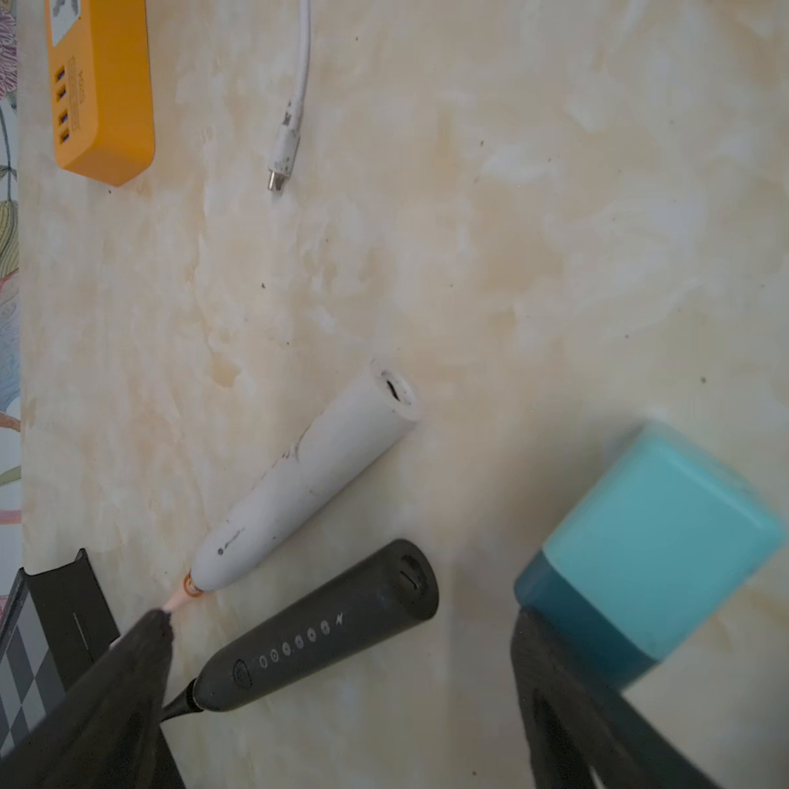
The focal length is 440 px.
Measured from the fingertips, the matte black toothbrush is 64 millimeters away.
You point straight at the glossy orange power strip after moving 120 millimeters left and 108 millimeters up.
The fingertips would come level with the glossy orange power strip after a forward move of 193 millimeters.
